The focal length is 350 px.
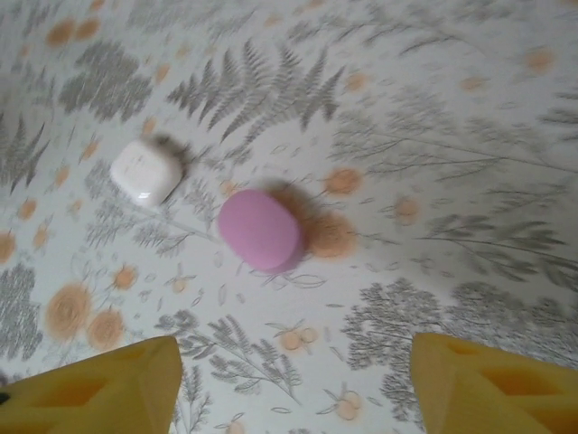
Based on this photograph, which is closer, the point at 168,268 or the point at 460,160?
the point at 460,160

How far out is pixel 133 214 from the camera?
0.920ft

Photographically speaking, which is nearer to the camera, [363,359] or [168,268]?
[363,359]

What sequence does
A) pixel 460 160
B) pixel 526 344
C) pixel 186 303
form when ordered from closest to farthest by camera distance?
1. pixel 526 344
2. pixel 460 160
3. pixel 186 303

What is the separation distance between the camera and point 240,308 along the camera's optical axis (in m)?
0.228

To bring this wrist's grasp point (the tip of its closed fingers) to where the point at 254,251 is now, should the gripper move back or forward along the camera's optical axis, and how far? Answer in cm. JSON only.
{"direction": "forward", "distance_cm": 11.9}

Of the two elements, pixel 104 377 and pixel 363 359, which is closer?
pixel 104 377

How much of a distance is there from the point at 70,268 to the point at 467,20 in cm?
35.6

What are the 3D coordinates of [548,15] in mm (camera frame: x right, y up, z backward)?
(173, 135, -235)

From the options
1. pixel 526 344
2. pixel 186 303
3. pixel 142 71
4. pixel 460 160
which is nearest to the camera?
pixel 526 344

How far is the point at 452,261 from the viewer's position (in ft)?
0.660

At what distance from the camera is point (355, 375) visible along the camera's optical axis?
7.71 inches

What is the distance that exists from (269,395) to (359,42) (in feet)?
0.845

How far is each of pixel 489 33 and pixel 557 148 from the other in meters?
0.097

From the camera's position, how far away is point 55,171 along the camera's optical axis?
32.5cm

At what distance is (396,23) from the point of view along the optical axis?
0.883ft

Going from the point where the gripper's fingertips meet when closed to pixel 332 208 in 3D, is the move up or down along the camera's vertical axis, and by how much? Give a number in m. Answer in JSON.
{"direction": "up", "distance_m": 0.041}

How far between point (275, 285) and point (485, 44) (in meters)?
0.218

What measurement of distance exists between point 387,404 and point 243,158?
0.613 ft

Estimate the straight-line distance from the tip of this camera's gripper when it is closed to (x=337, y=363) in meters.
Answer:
0.120

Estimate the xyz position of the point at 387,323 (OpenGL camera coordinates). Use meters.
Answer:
(0.055, -0.060, -0.200)

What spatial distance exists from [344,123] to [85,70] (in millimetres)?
291

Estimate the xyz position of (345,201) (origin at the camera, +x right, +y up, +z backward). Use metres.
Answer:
(0.035, 0.010, -0.232)

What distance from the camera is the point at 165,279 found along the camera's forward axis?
0.251 metres

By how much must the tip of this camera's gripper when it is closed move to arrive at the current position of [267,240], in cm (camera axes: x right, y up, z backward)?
(-1.5, 2.2, -11.8)

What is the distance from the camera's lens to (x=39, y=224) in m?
0.308

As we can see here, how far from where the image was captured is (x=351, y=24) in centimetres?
28.1
